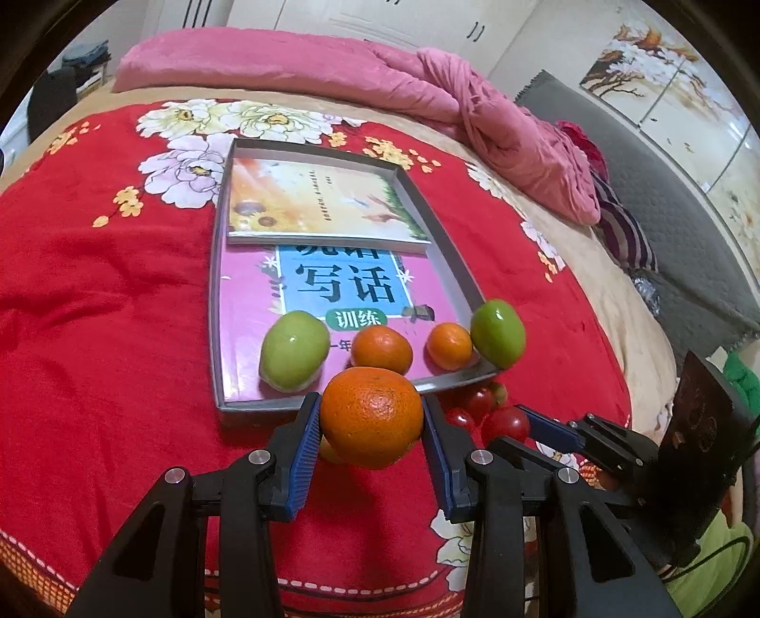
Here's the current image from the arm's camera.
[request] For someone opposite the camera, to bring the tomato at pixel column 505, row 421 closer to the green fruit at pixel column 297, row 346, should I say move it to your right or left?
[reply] right
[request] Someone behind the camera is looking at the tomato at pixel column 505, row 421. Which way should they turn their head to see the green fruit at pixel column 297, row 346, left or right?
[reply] left
